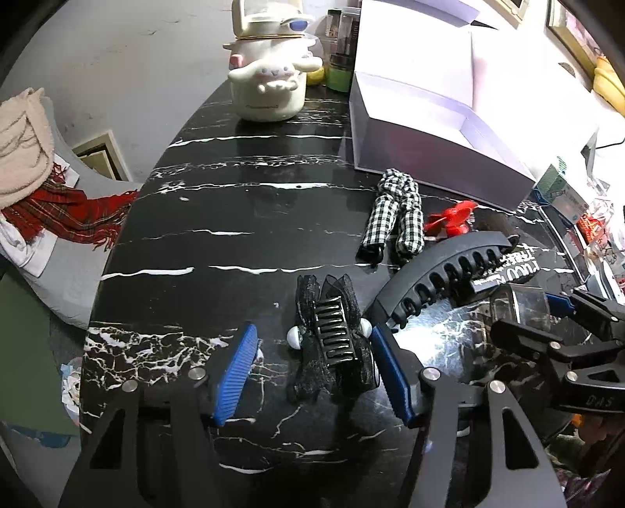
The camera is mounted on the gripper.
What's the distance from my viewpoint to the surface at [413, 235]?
6.0 inches
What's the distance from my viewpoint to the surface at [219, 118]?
10.8 inches
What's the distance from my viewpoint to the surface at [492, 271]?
5.6 inches
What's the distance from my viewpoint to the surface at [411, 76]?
11.0 inches
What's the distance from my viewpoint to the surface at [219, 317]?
5.2 inches
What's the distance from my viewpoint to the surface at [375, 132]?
7.2 inches
